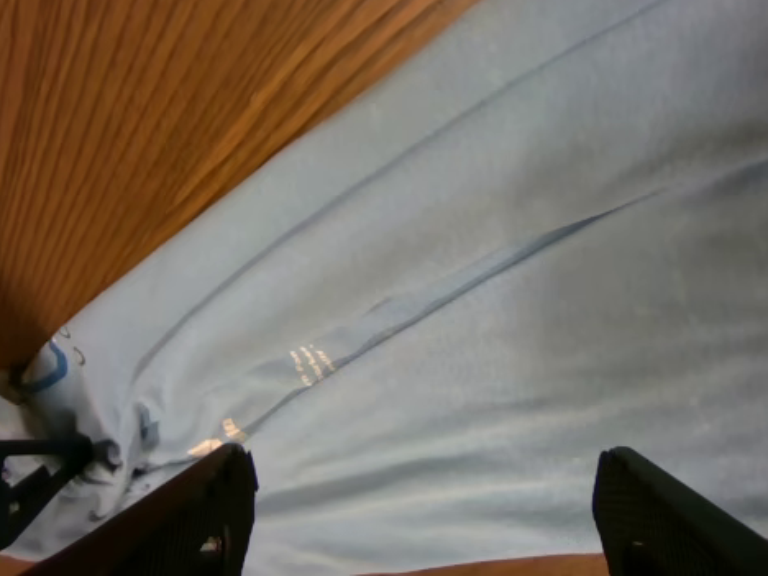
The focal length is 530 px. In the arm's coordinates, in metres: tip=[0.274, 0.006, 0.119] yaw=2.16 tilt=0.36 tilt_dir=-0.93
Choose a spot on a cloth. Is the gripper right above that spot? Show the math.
Cloth: at (594, 248)
Where the gripper would land: (544, 235)
Offset right in the picture: about 0.019 m
Offset up in the picture: about -0.003 m
Picture right, in the arm's axes = (cos(yaw), sin(yaw)) = (cos(2.16), sin(2.16)) = (-0.556, 0.831)
Picture up, in the arm's axes = (-sin(yaw), cos(yaw)) = (-0.831, -0.556)
Move = offset right * picture right + offset up * picture up = 0.019 * (-0.556, 0.831) + (-0.003) * (-0.831, -0.556) = (-0.008, 0.017) m
Target = tip + move = (0.274, 0.006) + (-0.008, 0.017) = (0.266, 0.023) m
Length of the move = sqrt((-0.008)^2 + 0.017^2) = 0.019 m
Lined up (within 0.02 m)? 0.019 < 0.02, so yes
